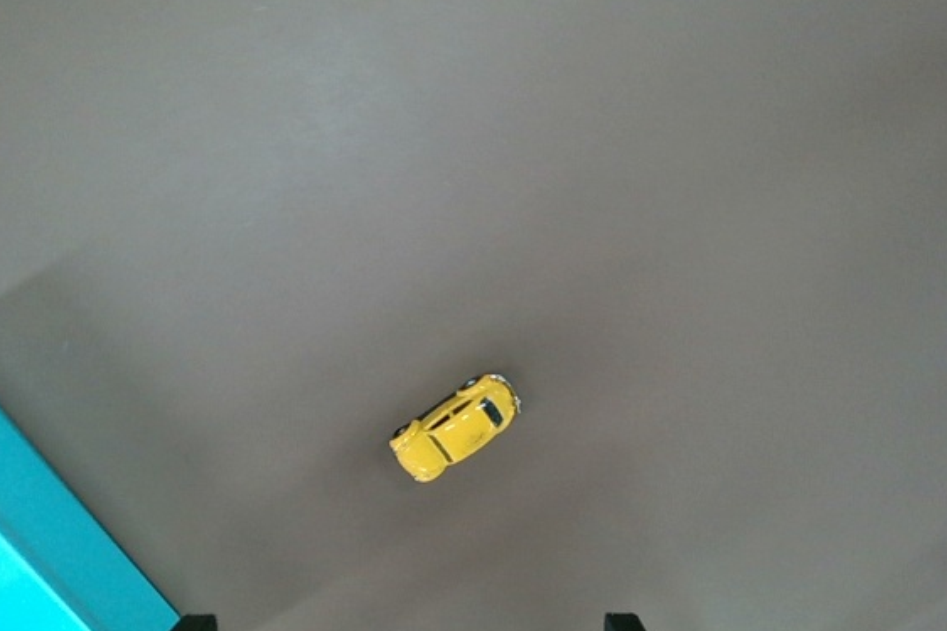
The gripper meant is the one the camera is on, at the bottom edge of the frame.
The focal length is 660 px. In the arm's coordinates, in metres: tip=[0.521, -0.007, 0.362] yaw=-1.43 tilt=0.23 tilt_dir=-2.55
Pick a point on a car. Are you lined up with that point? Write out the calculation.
Car: pixel (454, 427)
Where the gripper would land: (393, 325)
Error right in the image ≈ 0.042 m
Error up in the image ≈ -0.073 m
Image right, in the arm's axes = (cos(yaw), sin(yaw)) = (cos(-1.43), sin(-1.43)) = (0.140, -0.990)
Image up, in the arm's axes = (-sin(yaw), cos(yaw)) = (0.990, 0.140)
Move = error right × image right + error up × image up = 0.042 × (0.140, -0.990) + (-0.073) × (0.990, 0.140) = (-0.066, -0.052) m
New position = tip + move = (0.521, -0.007) + (-0.066, -0.052) = (0.455, -0.059) m
Length of the move = √((-0.066)² + (-0.052)²) = 0.084 m
Lined up (within 0.02 m)? 0.084 ≥ 0.02, so no
